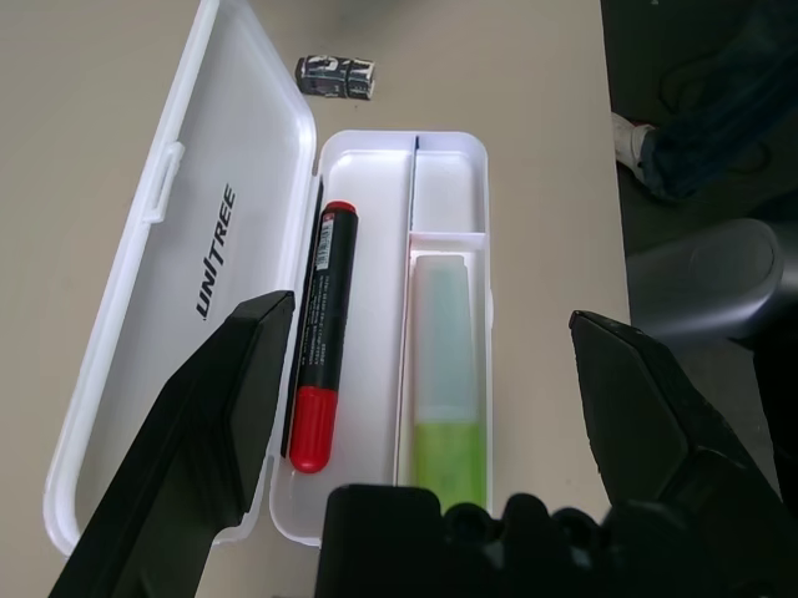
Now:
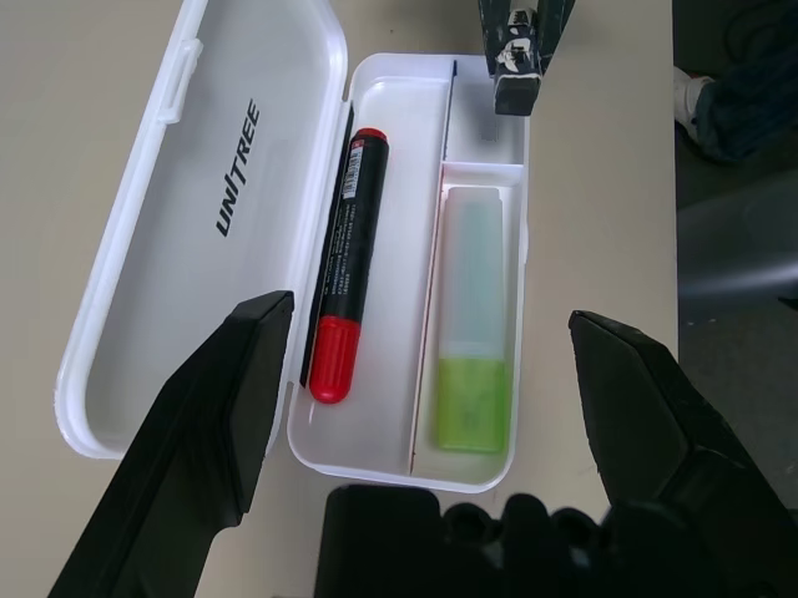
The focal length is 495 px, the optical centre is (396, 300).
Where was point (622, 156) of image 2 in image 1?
[575, 222]
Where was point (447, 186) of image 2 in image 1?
[414, 253]
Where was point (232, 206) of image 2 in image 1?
[211, 287]
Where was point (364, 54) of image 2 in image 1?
[332, 131]
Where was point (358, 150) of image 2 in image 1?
[329, 222]
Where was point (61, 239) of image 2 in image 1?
[32, 317]
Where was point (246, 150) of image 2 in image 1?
[223, 232]
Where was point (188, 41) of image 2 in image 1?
[170, 144]
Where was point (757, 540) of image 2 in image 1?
on the gripper
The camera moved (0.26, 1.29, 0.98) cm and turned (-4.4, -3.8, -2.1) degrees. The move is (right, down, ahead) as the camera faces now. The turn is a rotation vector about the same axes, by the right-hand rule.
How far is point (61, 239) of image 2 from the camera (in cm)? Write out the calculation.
Same point in image 1: (32, 317)
Lens distortion: small
Corrected for the turn = (32, 317) rotated by (4.4, 3.8, 2.1) degrees = (80, 267)
Disparity in y = 267 − 239 = 28 px
Pixels from centre = 267 − 300 = -33 px
Depth = (focal length × move down − pixels from centre × move ahead) ÷ disparity = (495 × 1.29 − (-33) × 0.98) ÷ 28 = (638.55 − (-32.34)) ÷ 28 = 670.89 ÷ 28 = 24.0 cm
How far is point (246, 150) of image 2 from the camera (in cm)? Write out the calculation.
Same point in image 1: (223, 232)
Lens distortion: small
Corrected for the turn = (223, 232) rotated by (4.4, 3.8, 2.1) degrees = (260, 189)
Disparity in y = 189 − 150 = 39 px
Pixels from centre = 189 − 300 = -111 px
Depth = (focal length × move down − pixels from centre × move ahead) ÷ disparity = (495 × 1.29 − (-111) × 0.98) ÷ 39 = (638.55 − (-108.78)) ÷ 39 = 747.33 ÷ 39 = 19.2 cm
